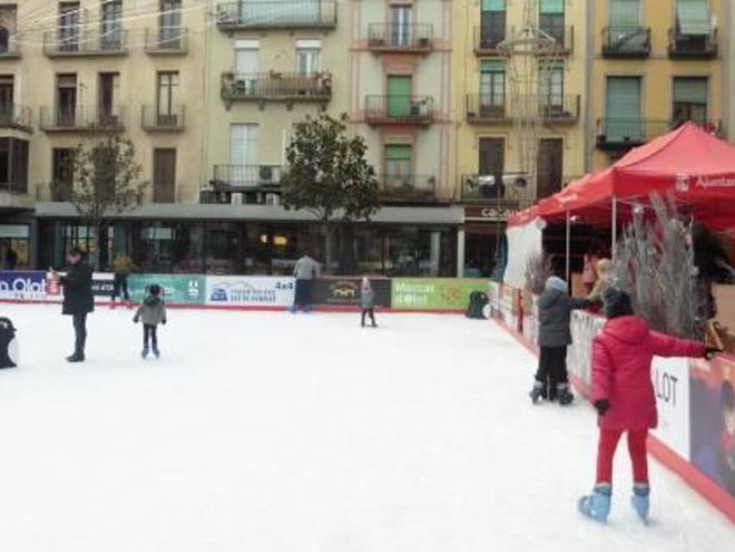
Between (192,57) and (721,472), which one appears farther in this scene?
(192,57)

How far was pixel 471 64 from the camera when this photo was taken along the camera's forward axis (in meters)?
34.0

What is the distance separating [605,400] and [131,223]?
3154cm

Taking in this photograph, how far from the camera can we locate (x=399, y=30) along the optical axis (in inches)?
1356

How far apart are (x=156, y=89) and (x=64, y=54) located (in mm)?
4063

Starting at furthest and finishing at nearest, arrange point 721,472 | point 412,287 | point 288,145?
point 288,145, point 412,287, point 721,472

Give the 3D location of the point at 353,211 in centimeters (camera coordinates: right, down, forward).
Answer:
(-47, -215, 2953)

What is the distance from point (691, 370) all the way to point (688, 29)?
3024cm

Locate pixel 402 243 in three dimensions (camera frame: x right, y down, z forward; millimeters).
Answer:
(1323, -1224, 33655)

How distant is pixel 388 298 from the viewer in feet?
79.0

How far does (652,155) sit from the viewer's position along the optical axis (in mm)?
10379

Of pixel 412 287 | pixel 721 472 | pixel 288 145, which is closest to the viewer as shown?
pixel 721 472

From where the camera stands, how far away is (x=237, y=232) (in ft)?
111

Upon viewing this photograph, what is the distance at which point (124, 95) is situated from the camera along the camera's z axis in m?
35.5

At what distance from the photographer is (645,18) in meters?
33.3

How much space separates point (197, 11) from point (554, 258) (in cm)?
2300

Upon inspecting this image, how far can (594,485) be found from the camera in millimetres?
5699

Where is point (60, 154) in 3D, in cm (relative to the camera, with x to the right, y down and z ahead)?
(-1249, -494, 3574)

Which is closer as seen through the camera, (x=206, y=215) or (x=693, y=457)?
(x=693, y=457)

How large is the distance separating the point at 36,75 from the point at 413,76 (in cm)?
1550

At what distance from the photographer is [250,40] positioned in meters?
34.9

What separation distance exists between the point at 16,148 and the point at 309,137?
1342 centimetres

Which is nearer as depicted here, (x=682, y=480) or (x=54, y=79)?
(x=682, y=480)
